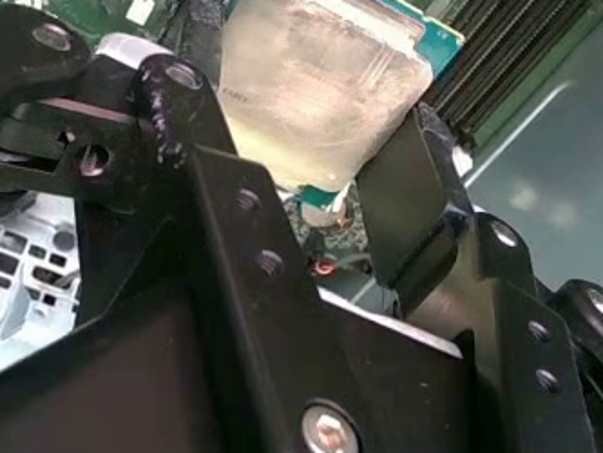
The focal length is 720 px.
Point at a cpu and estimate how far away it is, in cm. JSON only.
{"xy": [315, 69], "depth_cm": 14.2}
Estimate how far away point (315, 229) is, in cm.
31.9
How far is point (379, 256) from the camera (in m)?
0.14
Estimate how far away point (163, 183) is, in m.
0.09
